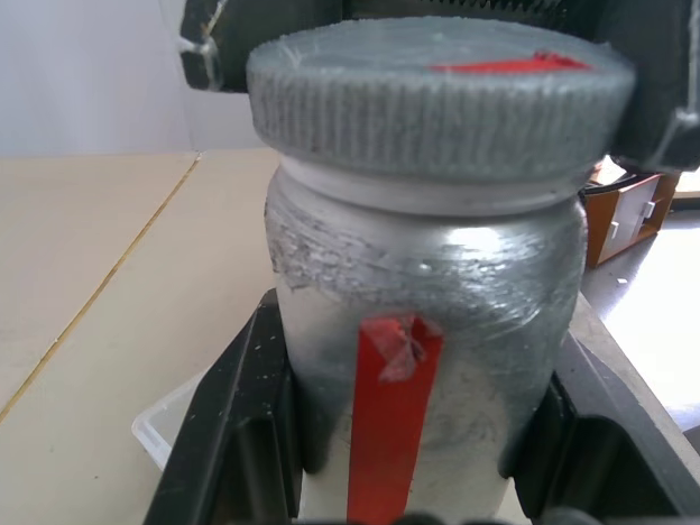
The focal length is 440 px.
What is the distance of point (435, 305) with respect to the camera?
0.05 meters

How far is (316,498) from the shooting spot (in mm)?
76

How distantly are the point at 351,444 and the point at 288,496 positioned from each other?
15 mm

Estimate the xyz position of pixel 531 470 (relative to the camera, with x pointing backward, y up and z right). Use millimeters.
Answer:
(-67, -32, 28)

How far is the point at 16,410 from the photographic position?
25.7 cm

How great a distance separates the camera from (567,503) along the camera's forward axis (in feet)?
0.21

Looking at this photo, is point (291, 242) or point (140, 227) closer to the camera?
point (291, 242)

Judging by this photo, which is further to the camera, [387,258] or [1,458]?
[1,458]

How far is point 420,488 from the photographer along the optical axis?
6.6 centimetres

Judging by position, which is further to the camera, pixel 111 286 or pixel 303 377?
pixel 111 286

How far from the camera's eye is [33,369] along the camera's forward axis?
0.928 ft

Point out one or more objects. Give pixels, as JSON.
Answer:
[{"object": "jar", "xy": [424, 332]}]

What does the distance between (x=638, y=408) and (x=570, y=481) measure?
14 mm

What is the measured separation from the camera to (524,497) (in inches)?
2.73

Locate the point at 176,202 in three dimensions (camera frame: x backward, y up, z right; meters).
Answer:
(-0.482, 0.066, -0.188)

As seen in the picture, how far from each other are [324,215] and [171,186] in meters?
0.51

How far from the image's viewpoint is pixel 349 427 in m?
0.06

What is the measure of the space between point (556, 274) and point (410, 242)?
0.02 meters
